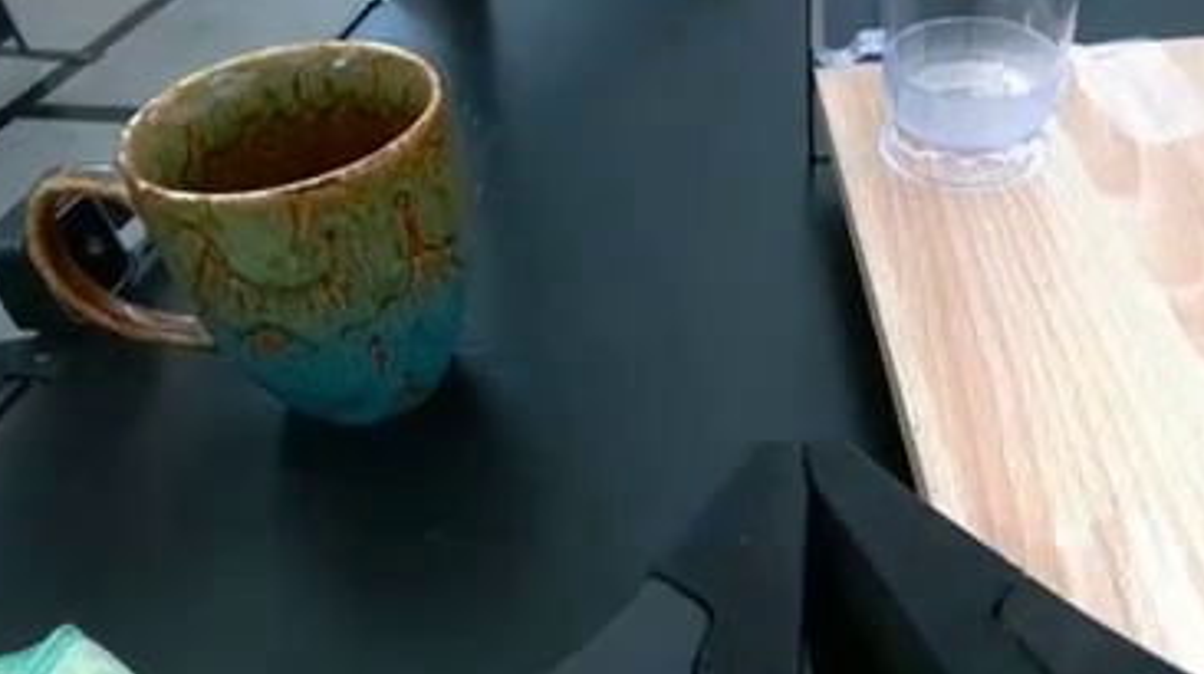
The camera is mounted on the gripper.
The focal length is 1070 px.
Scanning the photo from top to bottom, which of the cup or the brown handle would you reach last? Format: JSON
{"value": "the brown handle"}

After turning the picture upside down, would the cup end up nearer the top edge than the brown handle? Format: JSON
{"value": "no"}

